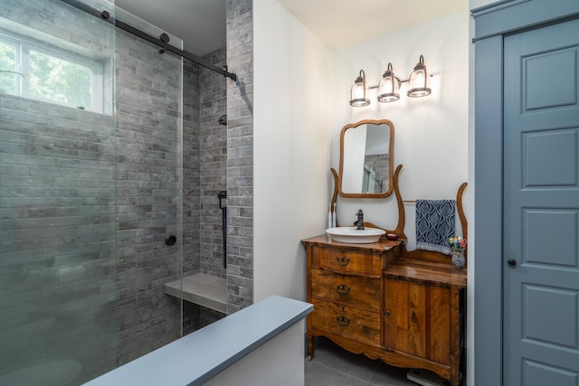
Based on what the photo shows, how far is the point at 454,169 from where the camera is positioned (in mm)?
2322

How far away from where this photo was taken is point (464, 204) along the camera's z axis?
2268 mm

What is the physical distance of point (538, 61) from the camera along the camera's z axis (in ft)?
5.28

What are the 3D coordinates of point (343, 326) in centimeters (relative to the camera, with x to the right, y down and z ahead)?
(42, 104, 222)

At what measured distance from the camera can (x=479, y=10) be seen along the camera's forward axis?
1.73m

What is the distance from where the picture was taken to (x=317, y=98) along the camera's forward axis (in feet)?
9.07

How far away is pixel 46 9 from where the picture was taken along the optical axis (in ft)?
4.89

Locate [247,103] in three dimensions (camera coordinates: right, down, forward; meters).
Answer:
(-0.30, -0.64, 2.05)

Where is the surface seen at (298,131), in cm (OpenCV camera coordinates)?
(7, -53, 247)

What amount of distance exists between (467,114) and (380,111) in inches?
28.0

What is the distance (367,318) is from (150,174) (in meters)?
2.02

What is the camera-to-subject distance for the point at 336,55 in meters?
2.95

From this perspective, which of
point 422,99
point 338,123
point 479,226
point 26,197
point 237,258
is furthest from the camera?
point 338,123

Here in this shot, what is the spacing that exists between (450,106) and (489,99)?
0.66 m

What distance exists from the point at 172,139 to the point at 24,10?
1118 millimetres

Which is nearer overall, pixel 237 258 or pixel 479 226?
pixel 479 226

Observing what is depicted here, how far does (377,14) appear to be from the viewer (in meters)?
2.37

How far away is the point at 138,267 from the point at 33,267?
0.78m

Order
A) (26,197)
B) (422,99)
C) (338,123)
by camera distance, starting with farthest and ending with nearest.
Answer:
1. (338,123)
2. (422,99)
3. (26,197)

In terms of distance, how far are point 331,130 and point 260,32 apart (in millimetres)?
1244

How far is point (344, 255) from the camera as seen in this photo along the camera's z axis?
7.27 feet

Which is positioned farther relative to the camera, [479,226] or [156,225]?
[156,225]

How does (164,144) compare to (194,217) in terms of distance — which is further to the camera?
(194,217)
